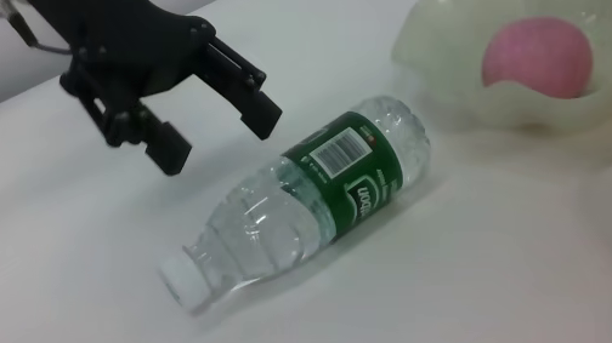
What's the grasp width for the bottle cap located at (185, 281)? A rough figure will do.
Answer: 0.02 metres
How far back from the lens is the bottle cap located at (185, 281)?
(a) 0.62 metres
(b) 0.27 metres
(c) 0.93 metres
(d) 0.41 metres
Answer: (d)
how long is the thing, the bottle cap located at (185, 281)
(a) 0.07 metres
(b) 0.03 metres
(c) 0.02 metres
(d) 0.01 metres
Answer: (b)
